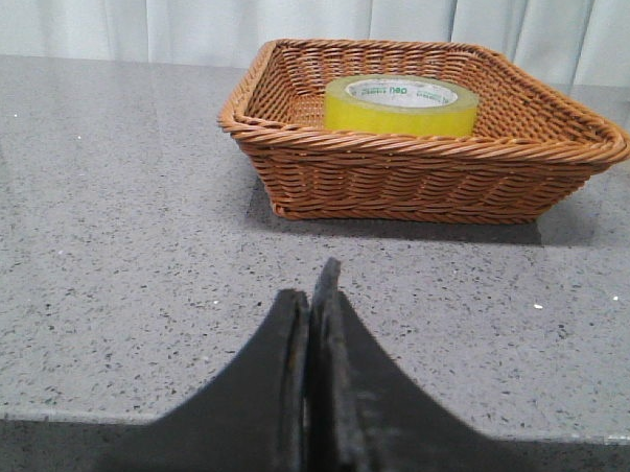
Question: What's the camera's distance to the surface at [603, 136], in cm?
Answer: 30.9 cm.

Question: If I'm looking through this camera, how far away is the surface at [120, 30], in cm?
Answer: 72.9 cm.

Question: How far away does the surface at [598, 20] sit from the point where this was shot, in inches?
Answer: 27.9 in.

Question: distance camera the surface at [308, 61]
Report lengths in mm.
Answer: 566 mm.

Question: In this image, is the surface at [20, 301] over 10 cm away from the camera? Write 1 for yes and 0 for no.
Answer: 1

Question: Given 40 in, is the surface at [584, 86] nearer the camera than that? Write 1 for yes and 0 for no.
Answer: 1

